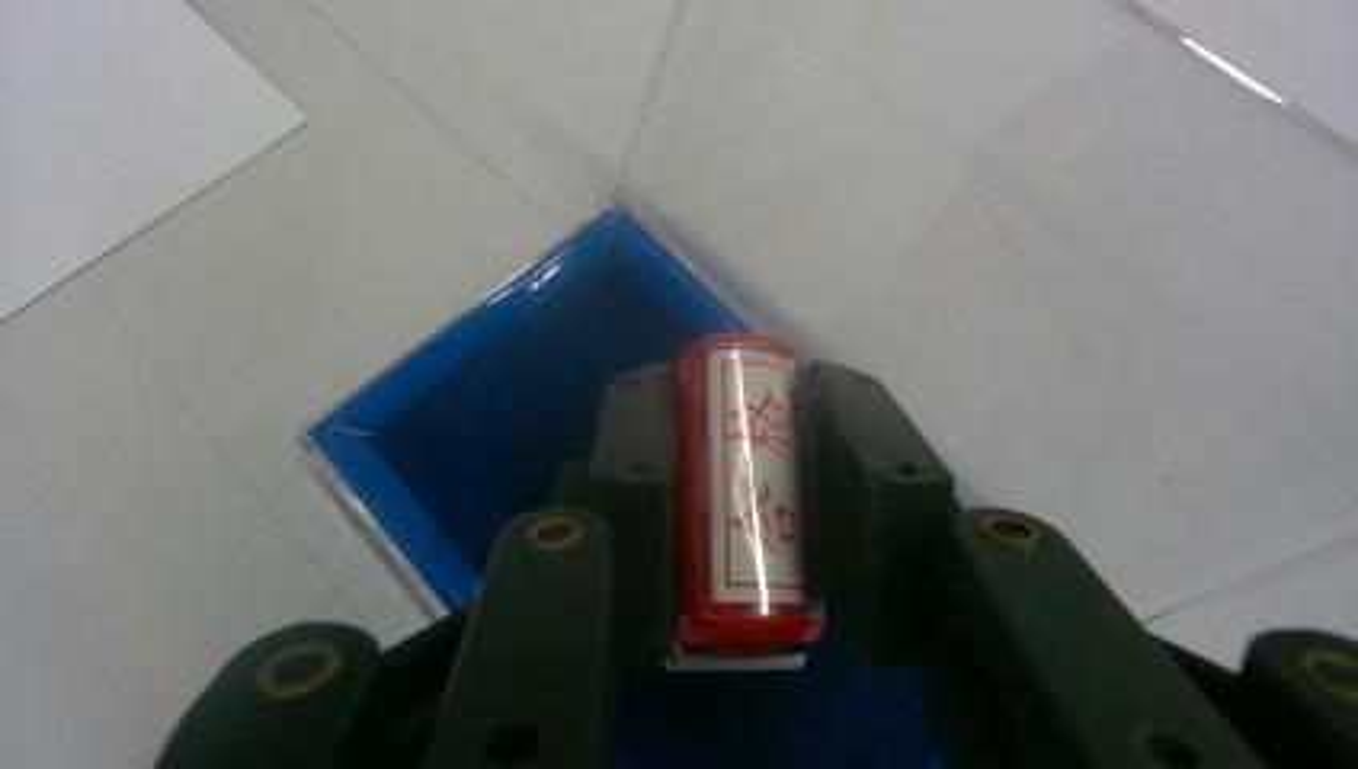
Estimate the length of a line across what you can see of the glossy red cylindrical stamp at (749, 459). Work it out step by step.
Physical size ≈ 4.6 cm
Endpoints: (749, 334), (749, 655)
Apparent size = 655 − 334 = 321 px
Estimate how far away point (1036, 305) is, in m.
0.18
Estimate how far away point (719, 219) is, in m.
0.18
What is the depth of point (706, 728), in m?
0.12
